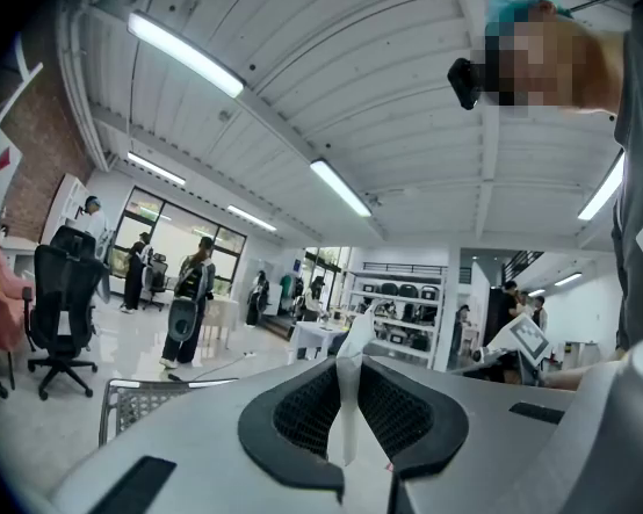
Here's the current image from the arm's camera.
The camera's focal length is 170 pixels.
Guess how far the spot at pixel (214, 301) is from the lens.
The camera is 7.7 ft from the spot at pixel (214, 301).
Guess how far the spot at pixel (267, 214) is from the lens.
The camera is 12.6 ft from the spot at pixel (267, 214).
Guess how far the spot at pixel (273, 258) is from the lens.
The camera is 19.3 ft from the spot at pixel (273, 258).
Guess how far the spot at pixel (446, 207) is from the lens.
The camera is 7.6 ft from the spot at pixel (446, 207).
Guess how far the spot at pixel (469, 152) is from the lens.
The camera is 4.4 ft from the spot at pixel (469, 152).
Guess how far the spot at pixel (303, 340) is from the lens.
The camera is 7.9 ft from the spot at pixel (303, 340).
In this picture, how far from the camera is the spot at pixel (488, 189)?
It's 4.8 ft away.
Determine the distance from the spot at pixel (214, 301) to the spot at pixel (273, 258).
roughly 11.7 ft
